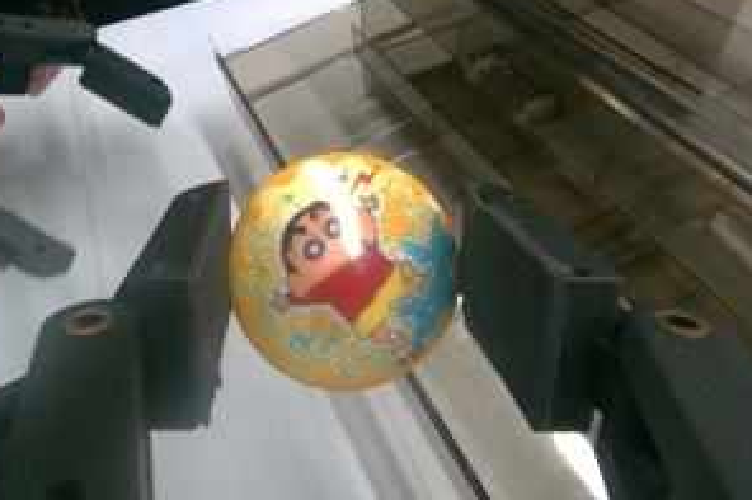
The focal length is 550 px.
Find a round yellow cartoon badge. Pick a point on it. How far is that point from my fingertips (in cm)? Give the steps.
Where the fingertips would meet: at (342, 227), depth ≈ 11.2 cm
Round yellow cartoon badge: at (341, 252), depth ≈ 8.5 cm
Ahead = object depth − fingertip depth = 8.5 − 11.2 = -2.7 cm
Right of the fingertips ≈ -0.2 cm
Down from the fingertips ≈ 0.2 cm
Total distance = √(ahead² + right² + down²) = √((-2.7)² + (-0.2)² + 0.2²) = 2.7 cm
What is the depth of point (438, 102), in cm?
21.9
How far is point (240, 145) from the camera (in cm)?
29.2
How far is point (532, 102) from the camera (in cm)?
15.4
